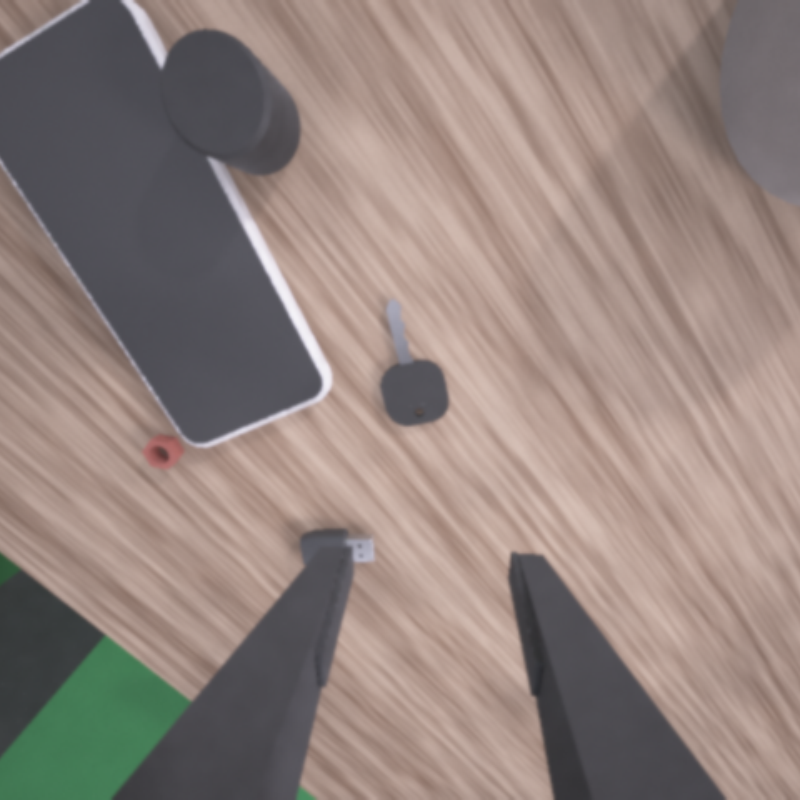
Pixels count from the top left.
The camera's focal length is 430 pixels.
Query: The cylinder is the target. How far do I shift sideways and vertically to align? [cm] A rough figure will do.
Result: 6 to the left, 13 up
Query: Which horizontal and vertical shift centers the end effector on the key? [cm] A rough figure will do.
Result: 1 to the left, 4 up
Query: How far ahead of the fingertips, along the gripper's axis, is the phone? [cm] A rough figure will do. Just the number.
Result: 6
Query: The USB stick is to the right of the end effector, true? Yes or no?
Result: No.
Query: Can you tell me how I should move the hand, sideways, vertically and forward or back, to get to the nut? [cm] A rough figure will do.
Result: 12 to the left, 0 up, 6 forward
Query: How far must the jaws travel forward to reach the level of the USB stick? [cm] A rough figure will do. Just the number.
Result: 5
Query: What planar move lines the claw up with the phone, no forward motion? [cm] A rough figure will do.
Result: 10 to the left, 10 up
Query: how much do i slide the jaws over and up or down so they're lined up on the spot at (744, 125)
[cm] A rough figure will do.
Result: 10 to the right, 12 up
